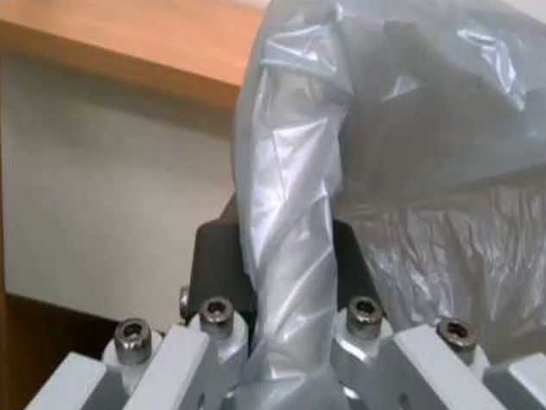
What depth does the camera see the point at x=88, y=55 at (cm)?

approximately 24.0 cm

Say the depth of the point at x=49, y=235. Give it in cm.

approximately 30.0 cm

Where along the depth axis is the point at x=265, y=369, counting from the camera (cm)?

approximately 9.8 cm

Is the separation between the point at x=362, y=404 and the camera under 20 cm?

yes

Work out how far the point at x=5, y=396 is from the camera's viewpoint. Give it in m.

approximately 0.348 m

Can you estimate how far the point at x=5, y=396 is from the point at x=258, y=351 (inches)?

approximately 14.0 in

